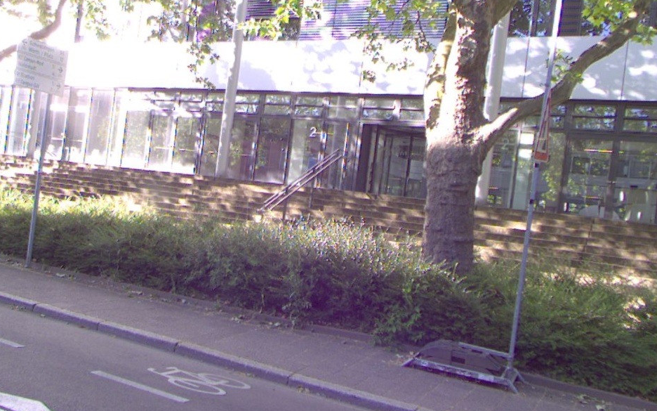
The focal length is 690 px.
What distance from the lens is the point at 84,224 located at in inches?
447

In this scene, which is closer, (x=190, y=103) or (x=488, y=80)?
(x=488, y=80)

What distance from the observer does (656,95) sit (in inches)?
764

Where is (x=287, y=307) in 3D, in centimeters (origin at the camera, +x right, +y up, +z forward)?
(-55, -127, 901)

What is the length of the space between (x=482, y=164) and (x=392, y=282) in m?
1.84

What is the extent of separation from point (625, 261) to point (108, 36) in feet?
38.7

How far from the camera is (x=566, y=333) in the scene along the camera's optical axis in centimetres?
790

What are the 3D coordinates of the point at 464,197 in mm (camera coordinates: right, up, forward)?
(1643, 94, 8867)

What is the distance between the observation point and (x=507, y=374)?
24.8 ft

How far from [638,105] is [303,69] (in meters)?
10.0

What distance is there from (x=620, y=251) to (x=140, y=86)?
61.0ft

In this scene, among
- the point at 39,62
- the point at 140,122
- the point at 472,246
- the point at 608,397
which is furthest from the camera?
the point at 140,122

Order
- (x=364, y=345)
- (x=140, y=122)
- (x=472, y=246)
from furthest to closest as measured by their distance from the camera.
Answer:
(x=140, y=122) → (x=472, y=246) → (x=364, y=345)

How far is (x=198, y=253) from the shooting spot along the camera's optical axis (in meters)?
9.76

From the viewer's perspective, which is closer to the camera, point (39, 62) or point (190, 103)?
point (39, 62)

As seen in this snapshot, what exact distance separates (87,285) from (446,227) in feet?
17.2

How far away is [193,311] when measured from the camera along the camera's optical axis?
915 centimetres

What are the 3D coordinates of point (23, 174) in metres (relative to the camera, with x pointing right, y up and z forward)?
(-10.11, 0.99, 21.89)

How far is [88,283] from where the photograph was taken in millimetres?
10233

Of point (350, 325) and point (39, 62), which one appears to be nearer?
point (350, 325)

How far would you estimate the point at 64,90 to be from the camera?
11007 mm

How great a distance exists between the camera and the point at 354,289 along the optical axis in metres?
8.67

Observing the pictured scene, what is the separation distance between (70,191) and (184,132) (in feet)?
54.6
